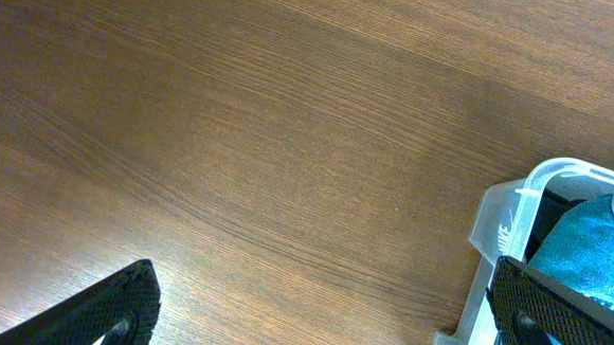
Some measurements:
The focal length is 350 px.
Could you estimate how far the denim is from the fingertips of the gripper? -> Looks like 24.5 centimetres.
